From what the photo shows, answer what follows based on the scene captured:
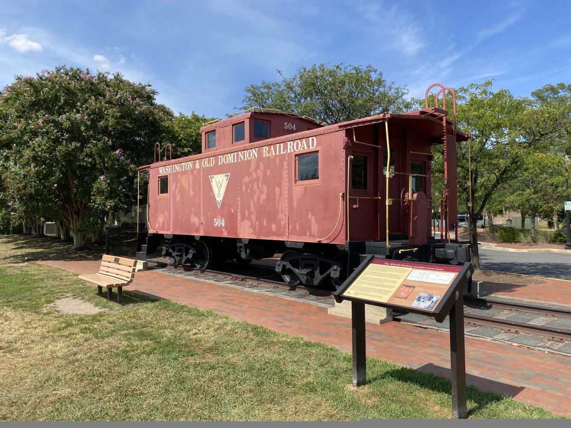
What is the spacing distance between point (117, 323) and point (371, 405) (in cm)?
424

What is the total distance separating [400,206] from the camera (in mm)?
8406

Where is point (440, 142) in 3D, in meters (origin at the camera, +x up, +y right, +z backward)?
(1.66, 3.59, -9.09)

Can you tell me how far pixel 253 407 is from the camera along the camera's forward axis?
136 inches

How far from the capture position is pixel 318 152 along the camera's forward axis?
310 inches

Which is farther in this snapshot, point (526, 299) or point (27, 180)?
point (27, 180)

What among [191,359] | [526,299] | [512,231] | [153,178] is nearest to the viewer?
[191,359]

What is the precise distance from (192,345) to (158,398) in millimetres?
1508

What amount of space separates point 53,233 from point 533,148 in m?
38.2

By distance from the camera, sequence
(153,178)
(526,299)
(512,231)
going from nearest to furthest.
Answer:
(526,299) < (153,178) < (512,231)

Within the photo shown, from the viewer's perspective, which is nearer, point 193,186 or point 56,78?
point 193,186

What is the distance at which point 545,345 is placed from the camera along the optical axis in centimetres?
524

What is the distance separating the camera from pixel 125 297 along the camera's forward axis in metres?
8.04

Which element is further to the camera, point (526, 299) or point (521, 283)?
point (521, 283)

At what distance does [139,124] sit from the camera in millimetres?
17109

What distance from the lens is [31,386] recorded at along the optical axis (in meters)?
3.88

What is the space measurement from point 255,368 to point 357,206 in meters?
4.09

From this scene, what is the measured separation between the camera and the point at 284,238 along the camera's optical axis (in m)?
8.58

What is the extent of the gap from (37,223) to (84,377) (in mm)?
26693

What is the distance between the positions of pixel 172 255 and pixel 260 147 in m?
6.04

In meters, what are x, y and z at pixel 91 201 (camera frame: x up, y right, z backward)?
(0.50, -8.03, -16.22)

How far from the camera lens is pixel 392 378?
13.2 ft

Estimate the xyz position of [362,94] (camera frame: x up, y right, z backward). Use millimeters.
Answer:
(6733, 4350, -22094)
